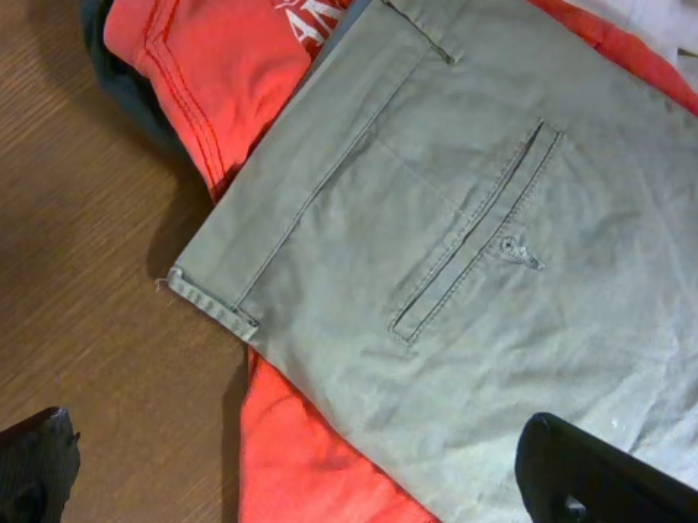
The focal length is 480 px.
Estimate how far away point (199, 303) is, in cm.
23.5
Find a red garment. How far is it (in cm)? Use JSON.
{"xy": [215, 50], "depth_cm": 21.2}
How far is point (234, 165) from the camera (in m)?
0.224
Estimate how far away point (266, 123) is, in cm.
22.4
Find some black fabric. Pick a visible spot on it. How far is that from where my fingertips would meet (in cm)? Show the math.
Where the fingertips would meet: pixel (295, 435), depth ≈ 9.5 cm
Black fabric: pixel (127, 86), depth ≈ 21.3 cm
Ahead = object depth - fingertip depth = 21.3 - 9.5 = 11.8 cm
Right of the fingertips ≈ -7.6 cm
Down from the fingertips ≈ -11.3 cm
Total distance = sqrt(ahead^2 + right^2 + down^2) = sqrt(11.8^2 + (-7.6)^2 + (-11.3)^2) = 18.0 cm
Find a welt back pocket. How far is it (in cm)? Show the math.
Location: (444, 275)
Edges: (399, 338), (551, 127)
Size in pixels = sqrt((551 - 399)^2 + (338 - 127)^2) = 260 px
Physical size ≈ 13.6 cm
Depth = focal length * physical size / size in pixels = 480 * 13.6 / 260 = 25.1 cm
